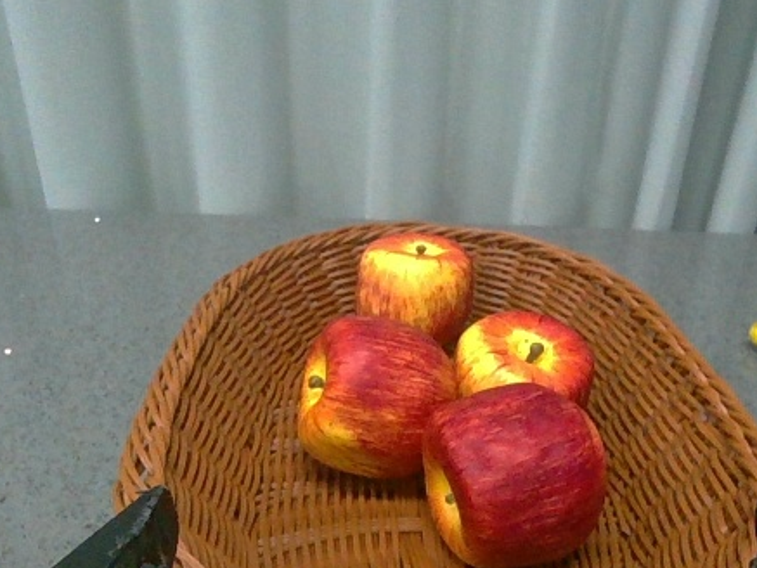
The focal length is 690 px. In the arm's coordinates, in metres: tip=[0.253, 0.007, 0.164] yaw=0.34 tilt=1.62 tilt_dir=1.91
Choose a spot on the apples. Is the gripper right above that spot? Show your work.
Apples: at (517, 473)
Where the gripper would land: below the picture
Gap right in the picture ≈ 0.036 m
Gap up in the picture ≈ 0.108 m
Picture right, in the arm's axes = (cos(yaw), sin(yaw)) = (cos(0.34), sin(0.34)) = (0.943, 0.333)
Picture up, in the arm's axes = (-sin(yaw), cos(yaw)) = (-0.333, 0.943)
Move = gap right × picture right + gap up × picture up = 0.036 × (0.943, 0.333) + 0.108 × (-0.333, 0.943) = (-0.002, 0.114) m
New position = tip + move = (0.253, 0.007) + (-0.002, 0.114) = (0.251, 0.121) m
Length of the move = √((-0.002)² + 0.114²) = 0.114 m
Lined up (within 0.02 m)? 0.114 ≥ 0.02, so no
